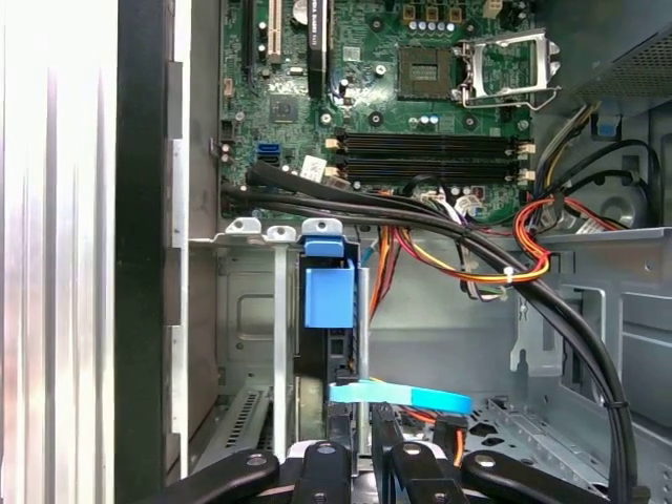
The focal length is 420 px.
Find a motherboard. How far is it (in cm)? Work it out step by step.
Position in the image: (341, 89)
Opposite edges: (221, 102), (530, 112)
Size in the image = sqrt((530 - 221)^2 + (112 - 102)^2) = 309 px
Real size: about 24.4 cm
Distance from the camera = focal length * real size / size in the image = 420 * 24.4 / 309 = 33.2 cm
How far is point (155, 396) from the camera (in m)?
0.163
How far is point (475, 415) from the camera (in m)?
0.324
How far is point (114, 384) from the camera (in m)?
0.162
